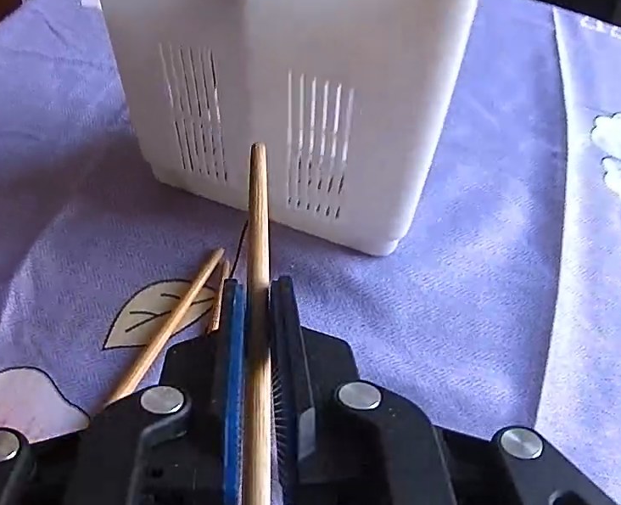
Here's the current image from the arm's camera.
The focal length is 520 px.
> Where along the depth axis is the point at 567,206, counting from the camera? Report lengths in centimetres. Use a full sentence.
The distance from the camera to the point at 567,206 is 26.6 centimetres.
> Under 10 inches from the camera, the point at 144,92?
Yes.
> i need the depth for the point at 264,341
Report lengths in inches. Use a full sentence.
From where the picture was taken, the point at 264,341 is about 4.5 inches away.
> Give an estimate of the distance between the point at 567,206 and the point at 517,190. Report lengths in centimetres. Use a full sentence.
The Euclidean distance from the point at 567,206 to the point at 517,190 measures 3.1 centimetres.
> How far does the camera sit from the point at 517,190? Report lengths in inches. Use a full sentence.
From the lens, the point at 517,190 is about 10.7 inches away.
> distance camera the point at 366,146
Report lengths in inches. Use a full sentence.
From where the picture was taken, the point at 366,146 is about 7.3 inches away.
